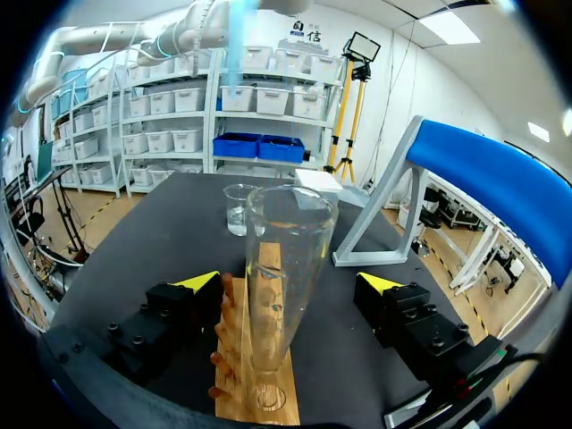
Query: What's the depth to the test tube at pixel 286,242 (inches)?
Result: about 2.5 inches
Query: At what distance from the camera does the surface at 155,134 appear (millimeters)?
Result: about 1457 millimeters
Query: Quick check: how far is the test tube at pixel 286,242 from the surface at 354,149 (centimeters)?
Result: about 246.7 centimeters
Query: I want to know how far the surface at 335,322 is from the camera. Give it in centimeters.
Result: about 21.3 centimeters
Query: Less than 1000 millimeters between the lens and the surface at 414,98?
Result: nope
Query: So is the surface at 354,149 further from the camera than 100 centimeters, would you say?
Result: yep
